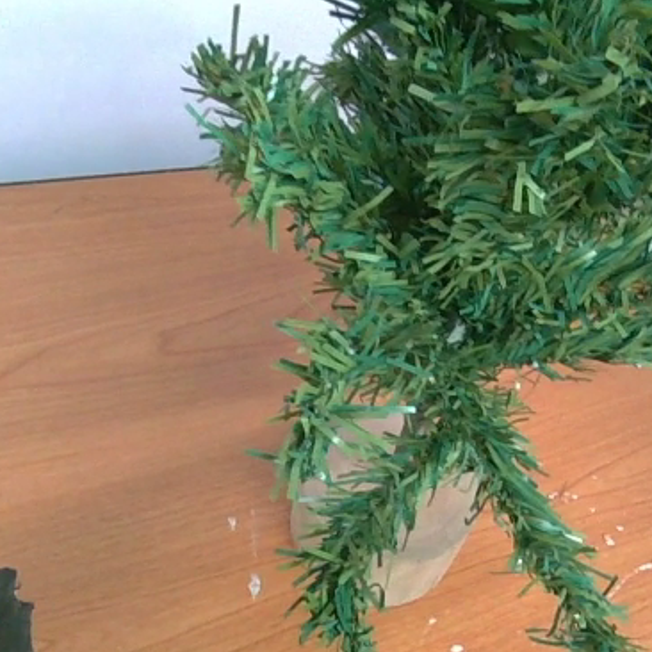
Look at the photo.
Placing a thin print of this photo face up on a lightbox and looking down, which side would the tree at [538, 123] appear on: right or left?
Right
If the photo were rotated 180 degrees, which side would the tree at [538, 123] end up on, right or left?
Left
